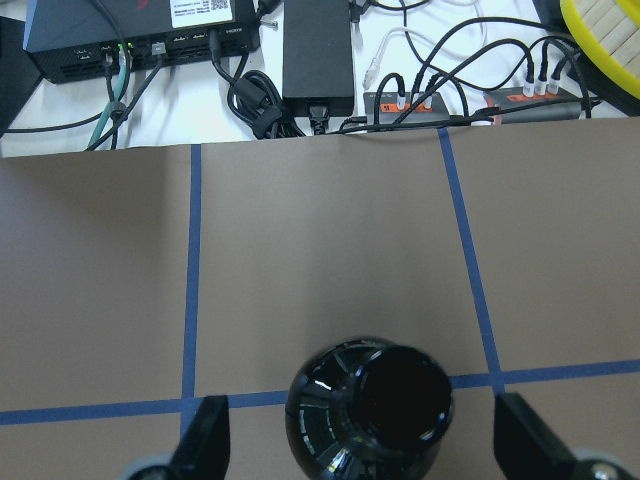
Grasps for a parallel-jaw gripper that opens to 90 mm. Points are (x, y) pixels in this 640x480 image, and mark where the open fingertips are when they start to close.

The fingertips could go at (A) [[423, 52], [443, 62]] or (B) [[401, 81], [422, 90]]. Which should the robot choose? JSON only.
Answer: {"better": "A", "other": "off_balance"}

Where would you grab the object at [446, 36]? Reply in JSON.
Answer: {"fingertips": [[424, 51], [444, 59]]}

